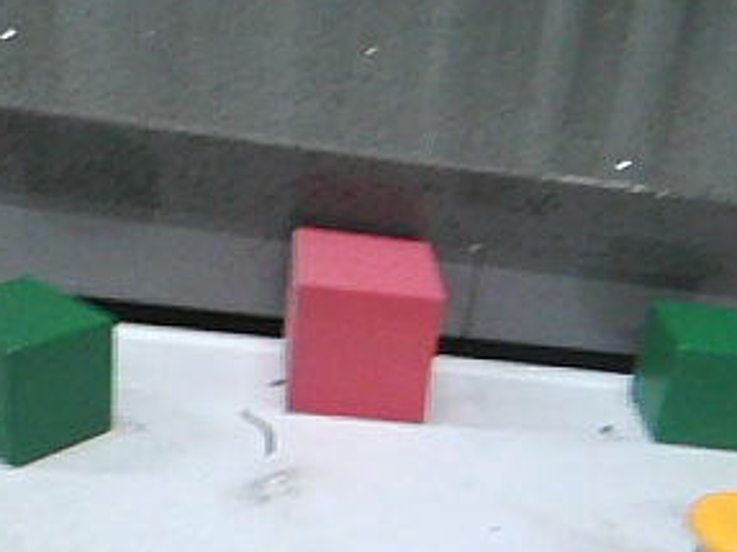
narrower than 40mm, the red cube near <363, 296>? No.
